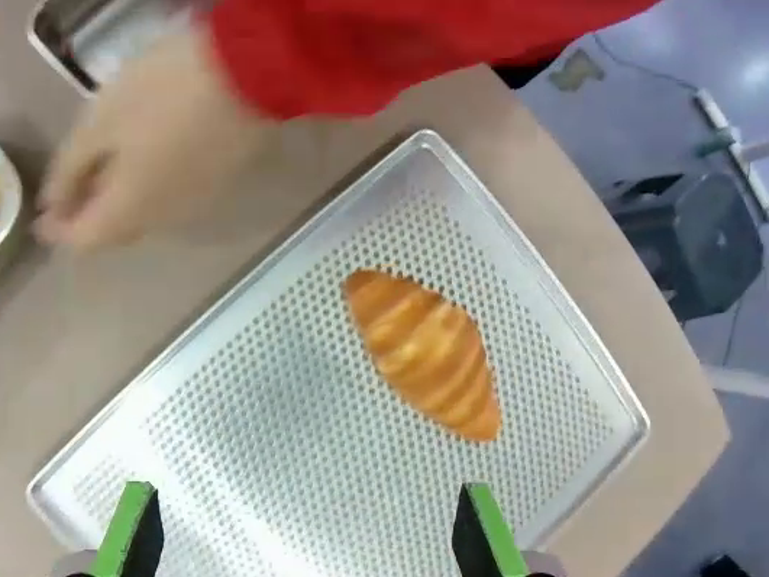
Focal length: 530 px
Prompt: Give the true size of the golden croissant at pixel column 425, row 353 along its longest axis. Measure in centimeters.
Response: Probably 14.7 cm.

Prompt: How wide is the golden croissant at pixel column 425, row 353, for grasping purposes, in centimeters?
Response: Around 7.0 cm across.

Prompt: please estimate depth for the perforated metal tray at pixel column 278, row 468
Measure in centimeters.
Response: It's 36.7 cm away.

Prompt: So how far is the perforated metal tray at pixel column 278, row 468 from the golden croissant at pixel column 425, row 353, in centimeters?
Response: Approximately 13.3 cm.

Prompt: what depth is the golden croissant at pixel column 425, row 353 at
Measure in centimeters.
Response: Around 32.1 cm.

